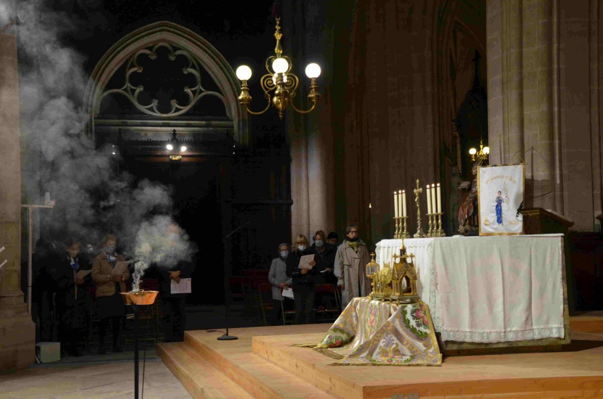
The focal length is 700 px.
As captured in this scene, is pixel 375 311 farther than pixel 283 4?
No

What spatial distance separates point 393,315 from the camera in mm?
5621

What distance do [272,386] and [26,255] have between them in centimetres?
596

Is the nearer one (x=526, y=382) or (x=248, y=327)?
(x=526, y=382)

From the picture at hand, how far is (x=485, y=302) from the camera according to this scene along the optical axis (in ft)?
18.7

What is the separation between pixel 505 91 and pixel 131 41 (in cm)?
974

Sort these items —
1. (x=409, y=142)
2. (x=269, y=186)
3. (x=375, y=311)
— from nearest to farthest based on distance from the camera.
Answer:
1. (x=375, y=311)
2. (x=409, y=142)
3. (x=269, y=186)

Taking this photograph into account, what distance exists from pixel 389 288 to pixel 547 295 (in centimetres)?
131

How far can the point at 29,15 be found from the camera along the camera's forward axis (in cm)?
1247

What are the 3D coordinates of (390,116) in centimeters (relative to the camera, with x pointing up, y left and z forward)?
(160, -172, 1341)

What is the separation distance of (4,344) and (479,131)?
13.7 metres

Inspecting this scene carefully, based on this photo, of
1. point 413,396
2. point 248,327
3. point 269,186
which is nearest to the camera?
point 413,396

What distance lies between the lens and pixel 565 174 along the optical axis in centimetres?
859

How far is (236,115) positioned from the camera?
1620 centimetres

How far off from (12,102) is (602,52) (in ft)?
24.4

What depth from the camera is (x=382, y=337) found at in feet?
18.4

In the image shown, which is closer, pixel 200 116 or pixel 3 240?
pixel 3 240

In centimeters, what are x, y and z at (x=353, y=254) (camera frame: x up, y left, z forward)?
(-78, -73, 978)

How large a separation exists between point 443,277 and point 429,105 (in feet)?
25.3

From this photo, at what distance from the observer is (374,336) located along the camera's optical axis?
18.3 ft

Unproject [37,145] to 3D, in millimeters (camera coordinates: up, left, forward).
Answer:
(987, 4795, 12680)

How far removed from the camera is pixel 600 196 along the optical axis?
8.65 metres

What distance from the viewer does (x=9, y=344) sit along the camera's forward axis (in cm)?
820
